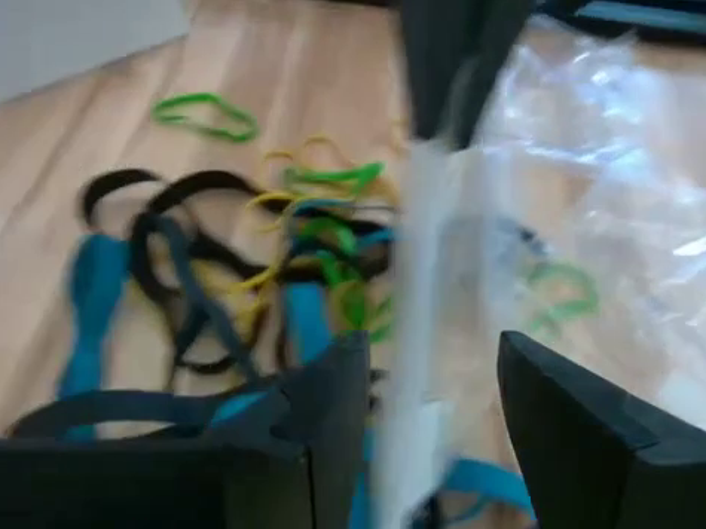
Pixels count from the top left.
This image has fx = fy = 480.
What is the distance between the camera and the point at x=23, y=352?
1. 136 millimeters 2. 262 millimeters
2
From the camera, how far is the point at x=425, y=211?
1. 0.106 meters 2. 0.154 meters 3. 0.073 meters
1
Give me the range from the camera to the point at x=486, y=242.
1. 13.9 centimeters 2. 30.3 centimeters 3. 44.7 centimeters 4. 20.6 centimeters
2
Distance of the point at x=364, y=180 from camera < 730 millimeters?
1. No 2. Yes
2
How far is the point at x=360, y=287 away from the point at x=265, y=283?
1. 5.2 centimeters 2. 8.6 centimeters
1
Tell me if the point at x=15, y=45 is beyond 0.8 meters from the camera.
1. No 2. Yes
1
